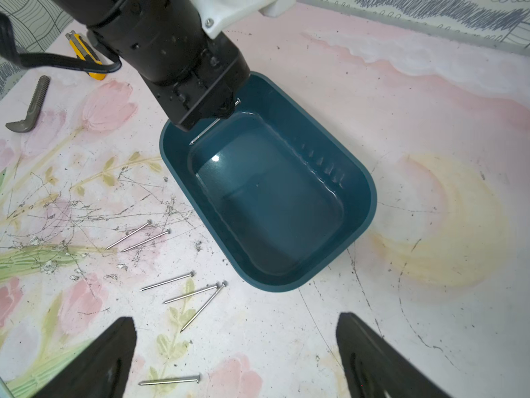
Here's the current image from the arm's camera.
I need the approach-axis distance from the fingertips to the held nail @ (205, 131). 293 mm
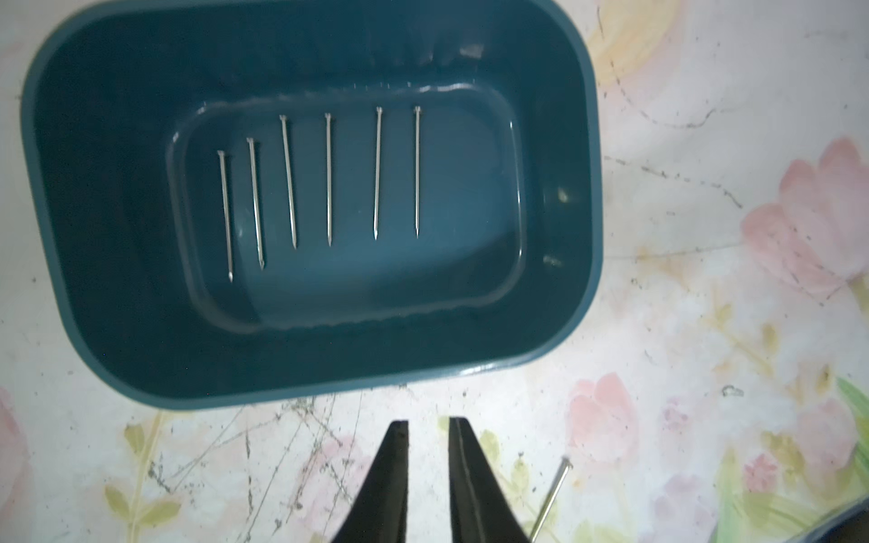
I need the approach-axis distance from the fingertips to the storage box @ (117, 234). 81 mm
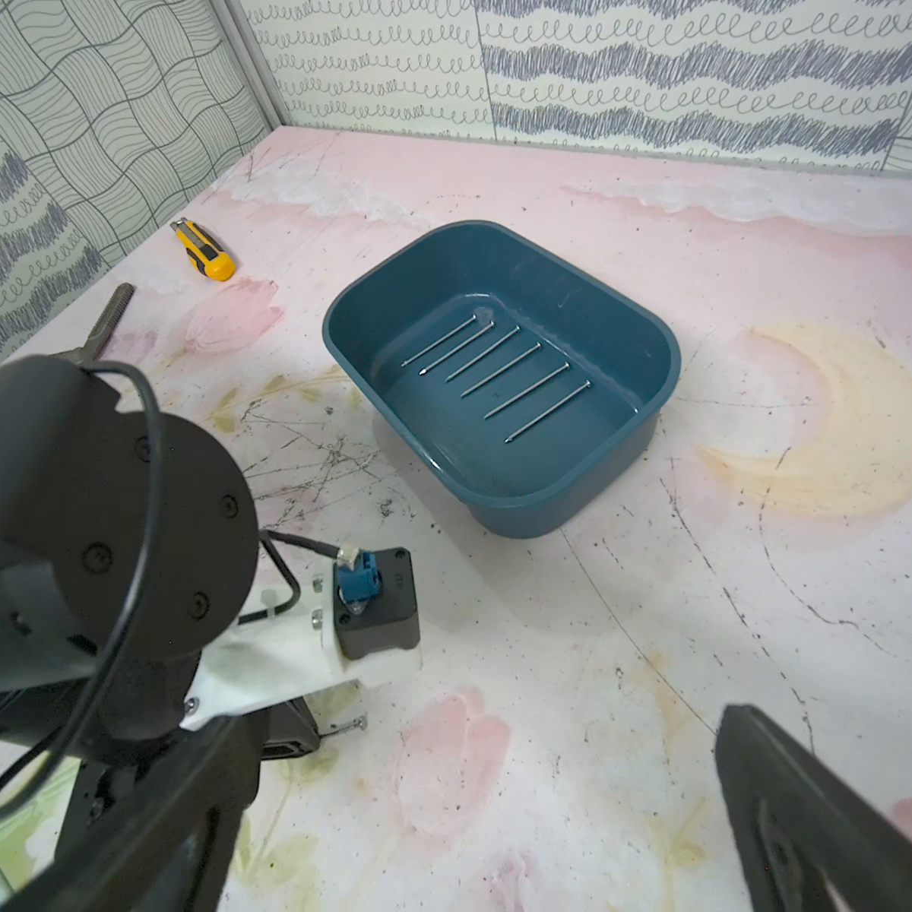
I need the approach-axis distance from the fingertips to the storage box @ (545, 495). 164 mm
